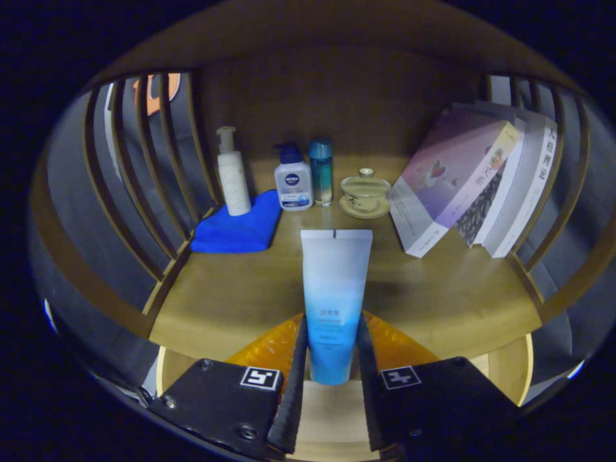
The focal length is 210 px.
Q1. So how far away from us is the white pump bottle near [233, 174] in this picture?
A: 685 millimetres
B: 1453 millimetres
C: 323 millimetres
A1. C

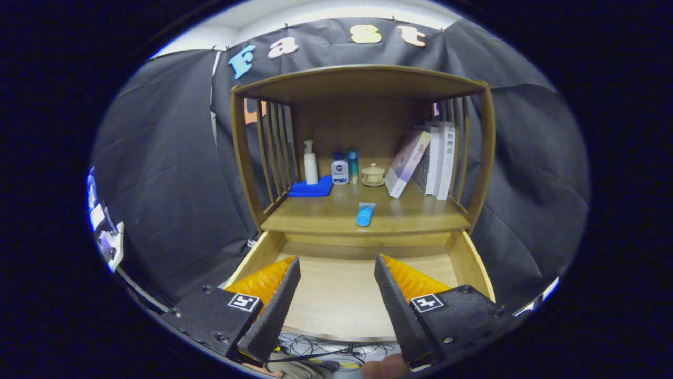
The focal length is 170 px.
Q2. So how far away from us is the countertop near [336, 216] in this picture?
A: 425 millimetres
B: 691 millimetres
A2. A

